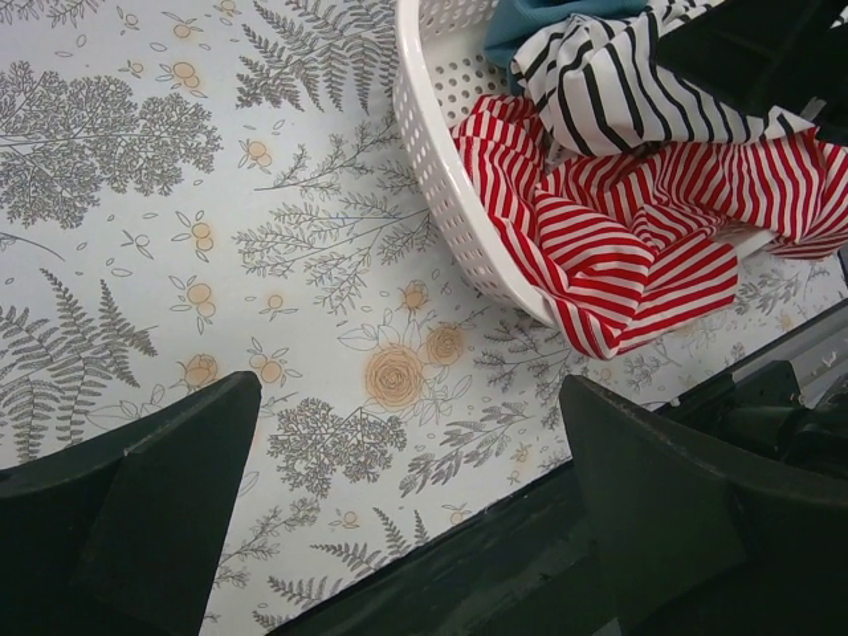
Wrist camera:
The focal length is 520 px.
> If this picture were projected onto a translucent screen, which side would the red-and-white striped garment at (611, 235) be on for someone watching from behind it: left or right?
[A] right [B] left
B
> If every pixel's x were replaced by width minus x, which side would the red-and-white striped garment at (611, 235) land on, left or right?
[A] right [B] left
B
